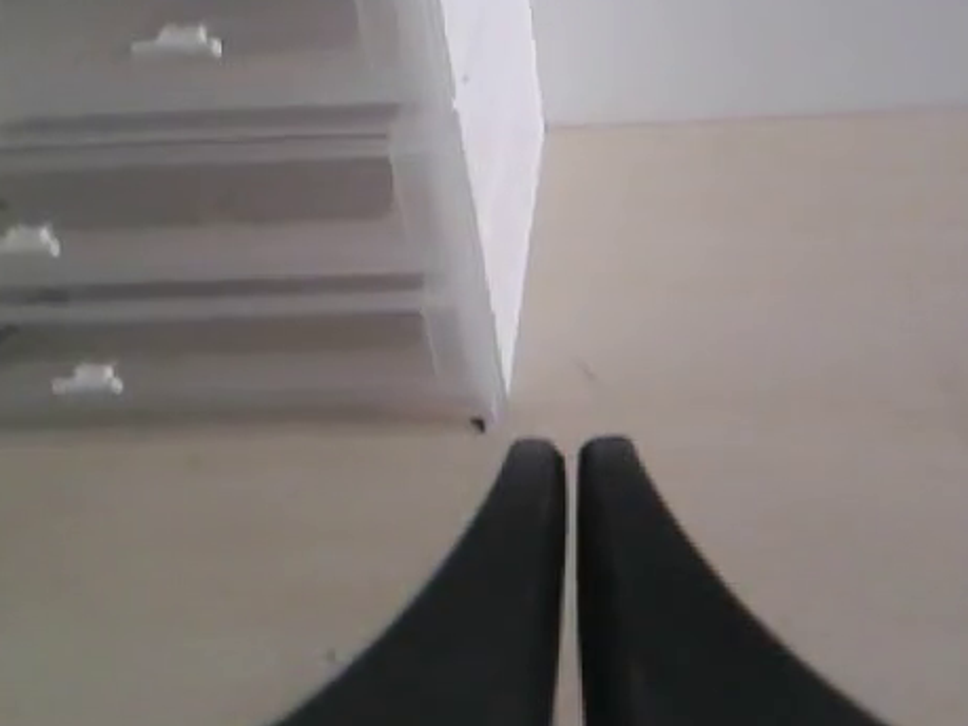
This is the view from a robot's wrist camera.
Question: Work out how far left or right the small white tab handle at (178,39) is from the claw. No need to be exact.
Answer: left 137 millimetres

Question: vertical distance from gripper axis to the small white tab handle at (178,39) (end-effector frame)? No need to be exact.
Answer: up 8 millimetres

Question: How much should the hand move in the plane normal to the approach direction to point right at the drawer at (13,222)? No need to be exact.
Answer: left 222 millimetres, then down 70 millimetres

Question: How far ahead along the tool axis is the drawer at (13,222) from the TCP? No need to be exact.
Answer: roughly 292 millimetres

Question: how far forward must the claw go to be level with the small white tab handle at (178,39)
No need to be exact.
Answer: roughly 262 millimetres

